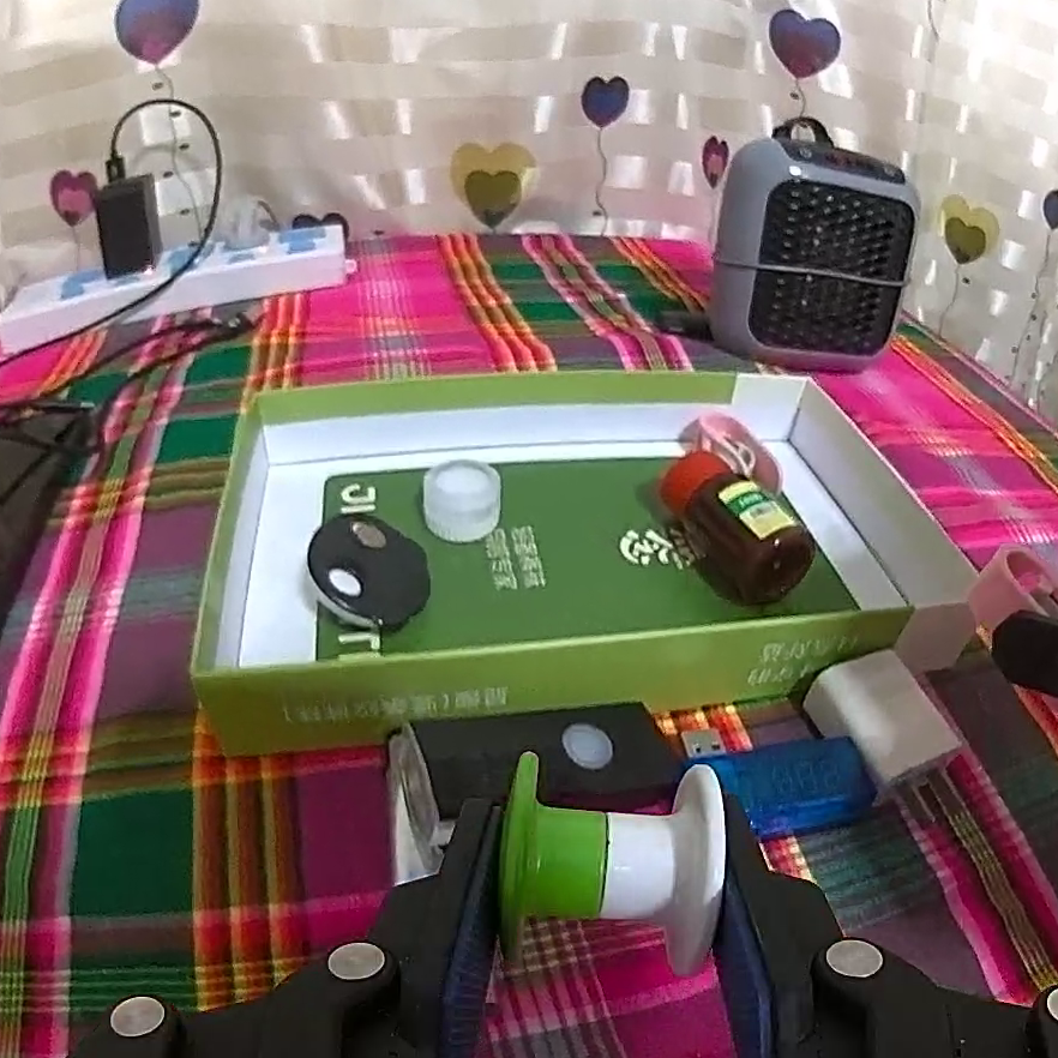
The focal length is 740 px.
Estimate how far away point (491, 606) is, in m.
0.235
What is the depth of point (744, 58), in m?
0.471
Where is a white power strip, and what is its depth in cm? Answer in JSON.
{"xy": [299, 259], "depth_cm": 40.8}
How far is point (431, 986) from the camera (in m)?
0.072
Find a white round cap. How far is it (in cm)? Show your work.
Pixel: (460, 492)
Edges: (422, 501), (499, 501)
Apparent size = 499 - 422 = 77 px
Physical size ≈ 2.6 cm
Distance = focal length * physical size / apparent size = 740 * 2.6 / 77 = 25.0 cm
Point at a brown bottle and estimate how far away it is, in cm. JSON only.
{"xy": [752, 546], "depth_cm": 23.1}
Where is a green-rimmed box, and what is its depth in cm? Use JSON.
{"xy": [280, 681], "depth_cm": 16.8}
